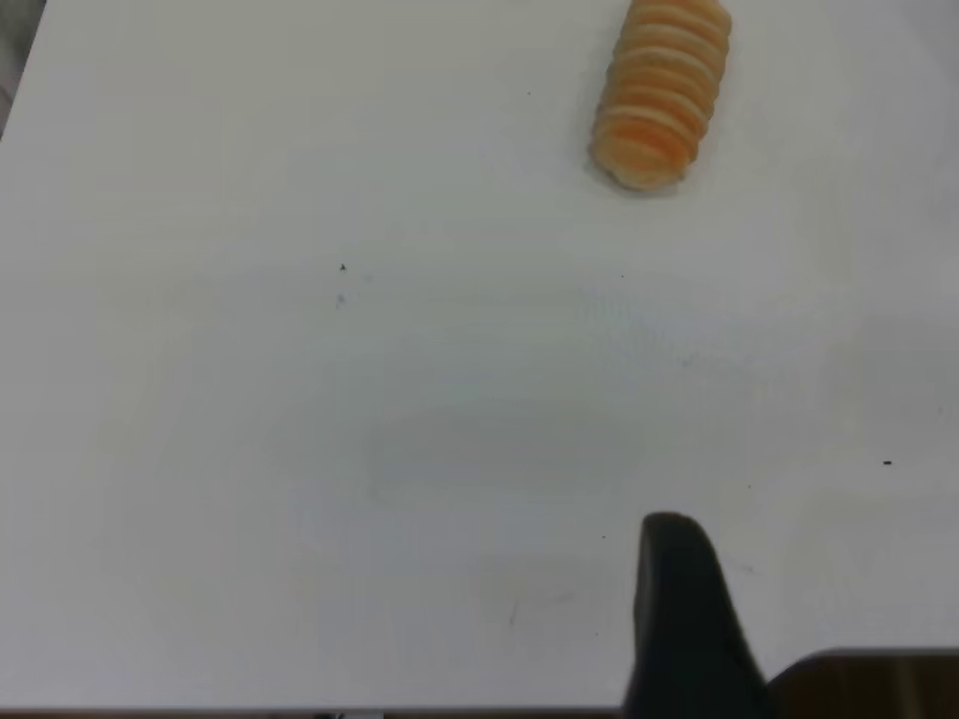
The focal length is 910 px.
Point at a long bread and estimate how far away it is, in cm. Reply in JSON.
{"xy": [663, 95], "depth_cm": 50.8}
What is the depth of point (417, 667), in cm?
41.3
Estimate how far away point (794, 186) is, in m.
0.533
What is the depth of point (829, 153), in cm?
54.2
